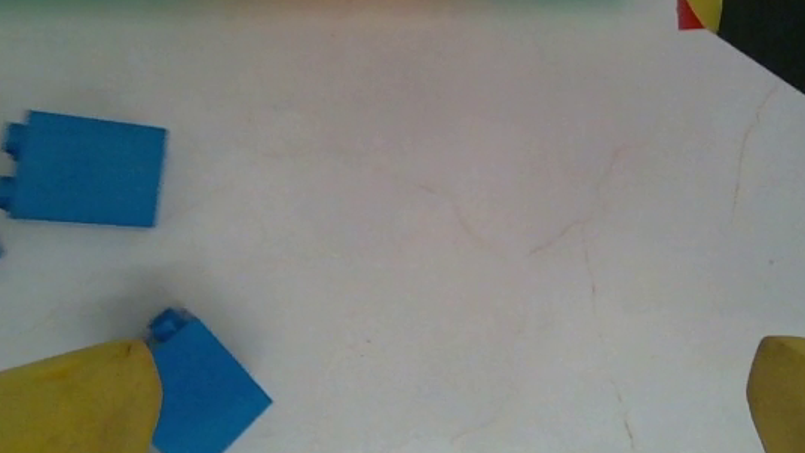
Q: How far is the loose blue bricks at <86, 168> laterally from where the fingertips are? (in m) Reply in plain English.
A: The arm's lateral step to align the jaws with the loose blue bricks at <86, 168> is 0.109 m left.
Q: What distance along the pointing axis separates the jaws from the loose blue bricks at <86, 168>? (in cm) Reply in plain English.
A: In the gripper's forward direction, the gap from the tips to the loose blue bricks at <86, 168> measures 8.6 cm.
